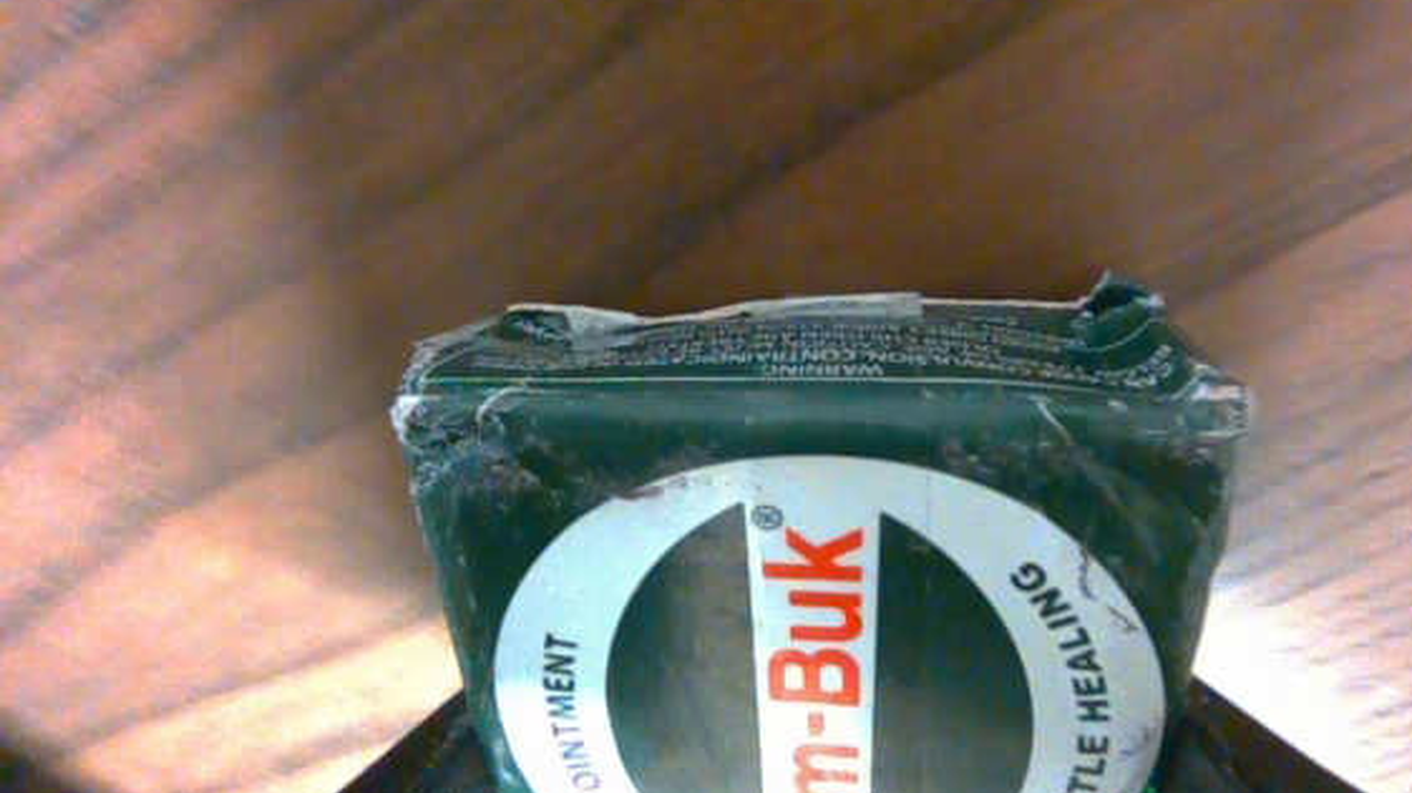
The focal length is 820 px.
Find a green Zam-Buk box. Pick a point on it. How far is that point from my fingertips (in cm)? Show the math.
Where the fingertips would meet: at (796, 712), depth ≈ 9.5 cm
Green Zam-Buk box: at (824, 524), depth ≈ 6.4 cm
Ahead = object depth - fingertip depth = 6.4 - 9.5 = -3.1 cm
Right of the fingertips ≈ 0.2 cm
Down from the fingertips ≈ -2.6 cm
Distance = √(ahead² + right² + down²) = √((-3.1)² + 0.2² + (-2.6)²) = 4.1 cm
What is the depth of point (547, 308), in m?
0.077
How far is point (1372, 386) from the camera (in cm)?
7.9
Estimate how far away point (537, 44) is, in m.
0.069
